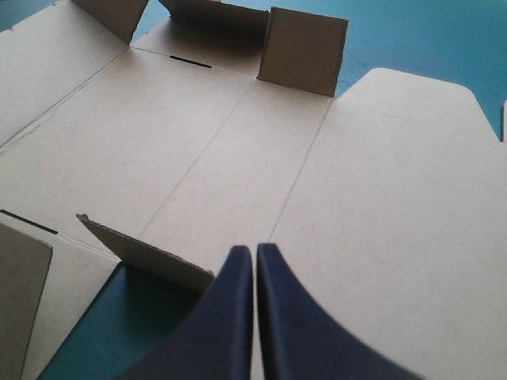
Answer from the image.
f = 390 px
**Does reaching the box located at column 198, row 134 mean moving the hand left or right?**
left

**I'd like the distance from the camera to the box located at column 198, row 134. Measure in cm.**
41.0

